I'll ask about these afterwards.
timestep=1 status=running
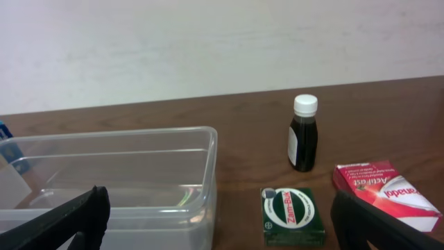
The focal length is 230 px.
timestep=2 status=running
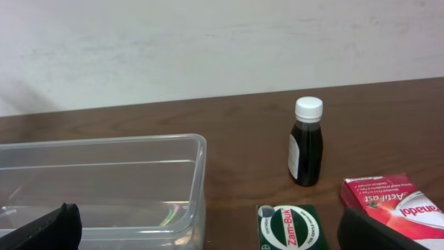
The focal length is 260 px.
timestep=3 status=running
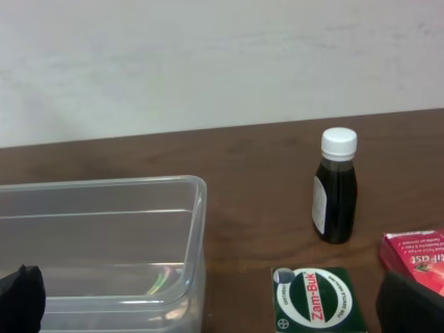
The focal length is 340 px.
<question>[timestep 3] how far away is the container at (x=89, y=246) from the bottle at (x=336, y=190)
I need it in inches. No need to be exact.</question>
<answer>10</answer>
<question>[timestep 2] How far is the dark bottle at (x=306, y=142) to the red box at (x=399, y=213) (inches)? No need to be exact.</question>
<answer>4</answer>
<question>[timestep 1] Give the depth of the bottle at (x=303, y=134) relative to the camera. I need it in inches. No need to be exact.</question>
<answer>12</answer>
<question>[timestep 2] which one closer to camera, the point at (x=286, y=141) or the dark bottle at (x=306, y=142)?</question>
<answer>dark bottle at (x=306, y=142)</answer>
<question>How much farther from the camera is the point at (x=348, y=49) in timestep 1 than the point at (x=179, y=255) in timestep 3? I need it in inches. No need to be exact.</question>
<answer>8</answer>
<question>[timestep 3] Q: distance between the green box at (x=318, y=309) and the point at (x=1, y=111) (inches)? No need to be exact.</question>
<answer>24</answer>
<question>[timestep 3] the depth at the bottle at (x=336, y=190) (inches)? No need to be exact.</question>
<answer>12</answer>
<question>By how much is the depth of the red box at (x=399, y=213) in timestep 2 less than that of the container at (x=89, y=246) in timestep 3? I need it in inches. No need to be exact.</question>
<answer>3</answer>
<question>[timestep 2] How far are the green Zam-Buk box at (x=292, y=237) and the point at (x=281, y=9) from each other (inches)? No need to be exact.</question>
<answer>17</answer>
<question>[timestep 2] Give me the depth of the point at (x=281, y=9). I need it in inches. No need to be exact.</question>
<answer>21</answer>
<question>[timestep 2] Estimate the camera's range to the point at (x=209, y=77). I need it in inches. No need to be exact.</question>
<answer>23</answer>
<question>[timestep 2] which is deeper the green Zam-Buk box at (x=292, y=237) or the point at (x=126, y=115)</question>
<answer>point at (x=126, y=115)</answer>
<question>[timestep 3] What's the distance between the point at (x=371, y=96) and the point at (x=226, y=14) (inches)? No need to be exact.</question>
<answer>11</answer>
